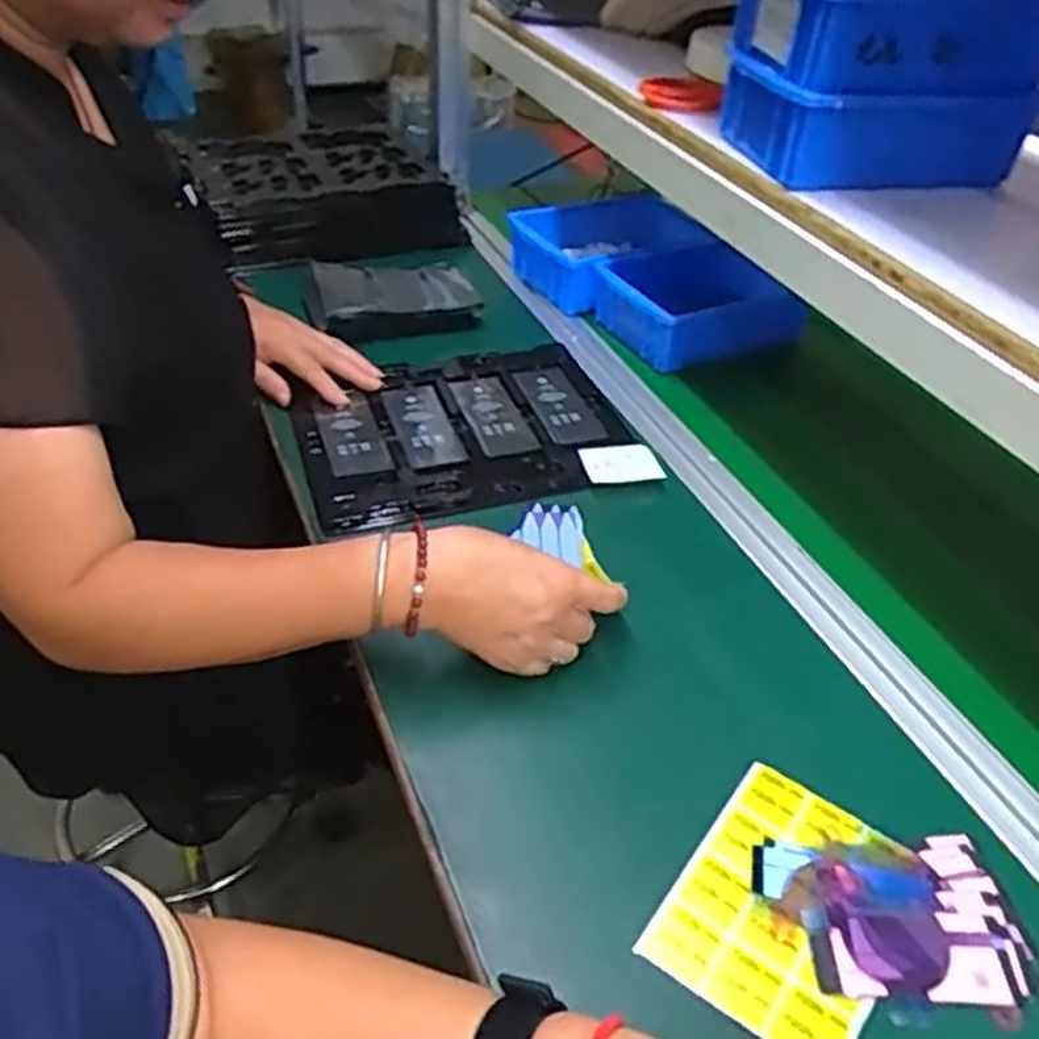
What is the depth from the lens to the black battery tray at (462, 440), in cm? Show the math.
Edges: (301, 462), (615, 409)
Actual size across the view ≈ 26.8 cm
Apparent size = √((615 - 301)² + (462 - 409)²) = 318 px
Focal length ≈ 910 px
Depth = focal length · actual size / apparent size = 910 · 26.8 / 318 = 76.7 cm
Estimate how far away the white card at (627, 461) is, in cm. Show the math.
Edges: (583, 468), (658, 461)
Actual size across the view ≈ 6.1 cm
Apparent size = √((658 - 583)² + (468 - 461)²) = 75 px
Depth = focal length · actual size / apparent size = 910 · 6.1 / 75 = 74.0 cm
